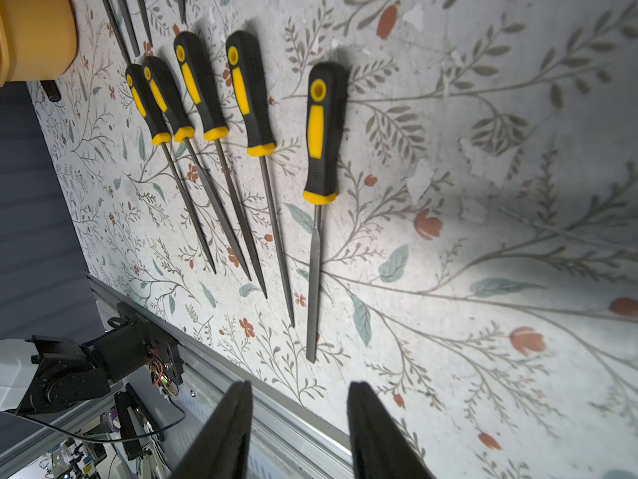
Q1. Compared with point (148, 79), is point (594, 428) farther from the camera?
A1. no

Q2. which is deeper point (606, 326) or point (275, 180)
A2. point (275, 180)

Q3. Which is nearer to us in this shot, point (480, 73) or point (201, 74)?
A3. point (480, 73)

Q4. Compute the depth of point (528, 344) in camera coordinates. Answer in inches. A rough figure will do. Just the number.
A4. 5

